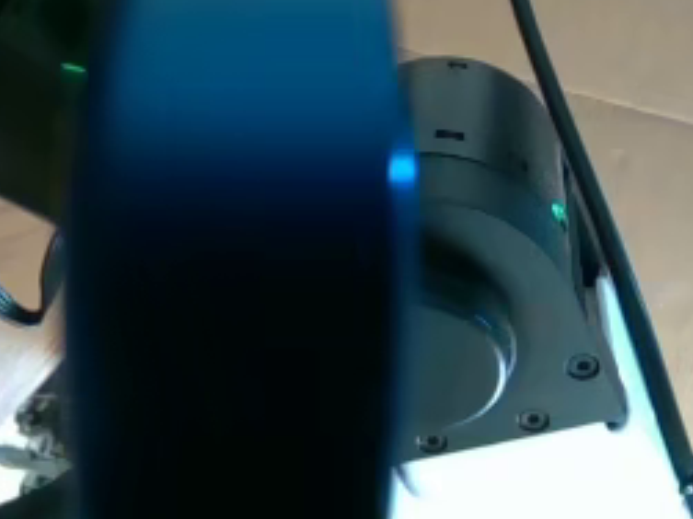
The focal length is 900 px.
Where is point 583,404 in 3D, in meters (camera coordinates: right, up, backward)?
(0.051, -0.031, -0.202)

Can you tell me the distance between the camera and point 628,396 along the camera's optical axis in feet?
0.685

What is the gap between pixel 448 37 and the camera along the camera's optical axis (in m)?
0.833

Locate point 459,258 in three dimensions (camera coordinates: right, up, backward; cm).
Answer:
(2.2, 0.0, -18.5)

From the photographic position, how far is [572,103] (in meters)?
0.836

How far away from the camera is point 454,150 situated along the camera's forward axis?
194mm

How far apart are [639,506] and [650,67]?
670 millimetres

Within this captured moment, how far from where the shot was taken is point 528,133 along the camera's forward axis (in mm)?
213

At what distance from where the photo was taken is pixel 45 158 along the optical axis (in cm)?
17.5

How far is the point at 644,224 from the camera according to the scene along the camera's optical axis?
86.0 centimetres

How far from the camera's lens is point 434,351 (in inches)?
7.27

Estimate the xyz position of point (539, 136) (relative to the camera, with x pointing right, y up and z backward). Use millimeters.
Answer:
(45, 29, -216)

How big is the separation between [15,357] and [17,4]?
0.620 m

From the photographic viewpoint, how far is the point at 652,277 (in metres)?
0.873
